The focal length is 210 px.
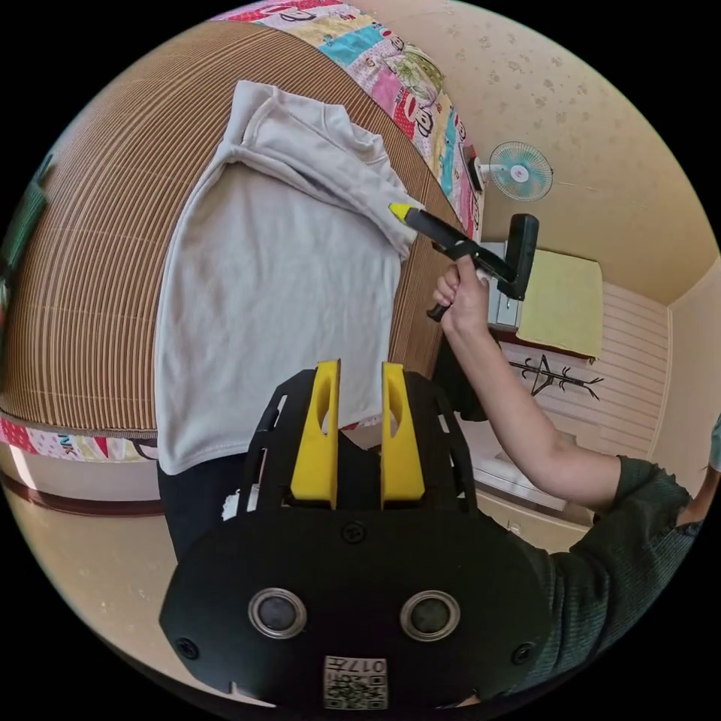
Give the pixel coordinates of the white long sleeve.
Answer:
(277, 278)

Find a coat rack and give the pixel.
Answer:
[548, 375]

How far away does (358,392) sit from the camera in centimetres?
48.7

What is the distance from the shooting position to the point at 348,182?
0.951 ft

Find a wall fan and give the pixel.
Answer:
[518, 171]

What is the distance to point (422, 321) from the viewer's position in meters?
0.67

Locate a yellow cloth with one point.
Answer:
(559, 300)

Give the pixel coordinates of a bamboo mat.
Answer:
(98, 263)
